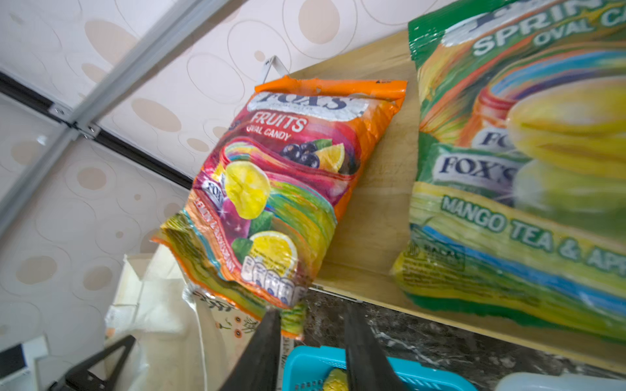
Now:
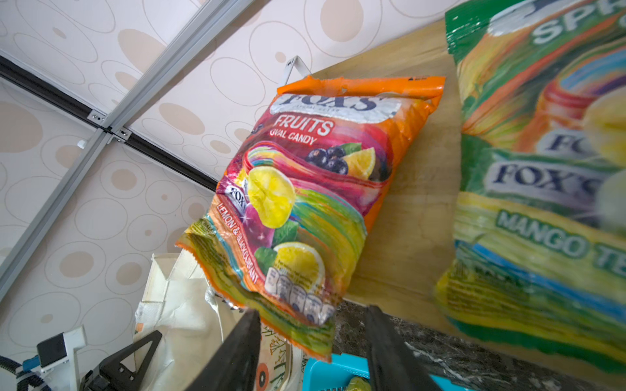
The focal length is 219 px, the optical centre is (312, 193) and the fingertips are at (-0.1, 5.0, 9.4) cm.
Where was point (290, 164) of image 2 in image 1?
[266, 158]
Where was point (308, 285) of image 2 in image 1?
[282, 270]
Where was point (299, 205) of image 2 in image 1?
[274, 197]
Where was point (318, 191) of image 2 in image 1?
[292, 183]
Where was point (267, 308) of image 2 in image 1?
[244, 295]
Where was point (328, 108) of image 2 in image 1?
[303, 106]
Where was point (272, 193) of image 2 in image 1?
[248, 186]
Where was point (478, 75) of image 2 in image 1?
[432, 80]
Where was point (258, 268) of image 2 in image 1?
[235, 258]
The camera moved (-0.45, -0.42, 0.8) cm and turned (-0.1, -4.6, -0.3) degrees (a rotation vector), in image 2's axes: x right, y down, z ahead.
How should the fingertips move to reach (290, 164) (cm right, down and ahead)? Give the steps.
In image 1: (266, 158)
Lens distortion: small
Corrected for the turn = (266, 158) rotated by (0.1, 4.6, 0.3) degrees = (284, 158)
Disparity in x = 284 - 290 = -6 px, too small to triangulate
Depth ≈ 11.2 cm
Right of the camera = (x - centre x) × depth / focal length = (290 - 312) × 11.2 / 219 = -1.1 cm
Down from the camera = (y - centre y) × depth / focal length = (164 - 193) × 11.2 / 219 = -1.5 cm
Offset = (right, down, depth) - fingertips = (-1.1, -1.5, 11.2) - (-0.1, 5.0, 9.4) = (-1.0, -6.5, 1.8) cm
If I closed now, would that point be between the fingertips? no
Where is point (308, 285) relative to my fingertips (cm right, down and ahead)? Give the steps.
In image 1: (282, 270)
Lens distortion: small
Corrected for the turn = (282, 270) rotated by (0.1, 4.6, 0.3) degrees = (299, 269)
Disparity in y = 269 - 285 = -16 px
Pixels from centre = 269 - 193 = 76 px
Depth = (focal length × move down - pixels from centre × move ahead) / disparity = (219 × (-0.42) - 76 × 0.8) / (-16) = (-91.98 - 60.8) / (-16) = -152.78 / (-16) = 9.5 cm
Right of the camera ≈ -0.2 cm
Down from the camera ≈ 3.8 cm
Offset = (right, down, depth) - fingertips = (-0.2, 3.8, 9.5) - (-0.1, 5.0, 9.4) = (-0.1, -1.2, 0.1) cm
If I closed now, would that point be between the fingertips? maybe
